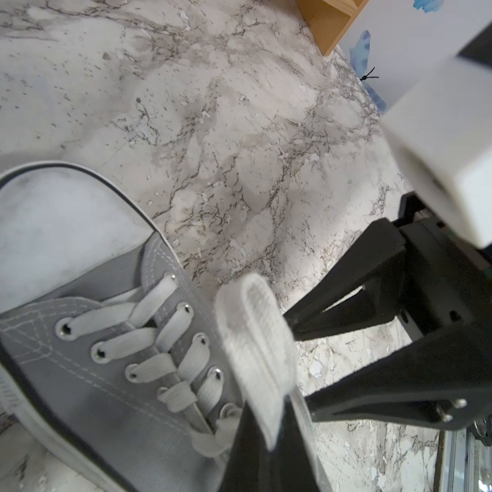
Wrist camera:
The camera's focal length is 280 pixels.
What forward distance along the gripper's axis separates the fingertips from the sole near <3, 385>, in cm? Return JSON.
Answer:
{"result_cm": 1.0}
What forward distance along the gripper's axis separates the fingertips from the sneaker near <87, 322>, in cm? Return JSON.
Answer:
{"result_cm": 2.6}
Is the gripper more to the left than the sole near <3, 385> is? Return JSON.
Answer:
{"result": false}
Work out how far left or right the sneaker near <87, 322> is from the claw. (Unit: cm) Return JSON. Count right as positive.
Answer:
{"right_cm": -7.2}
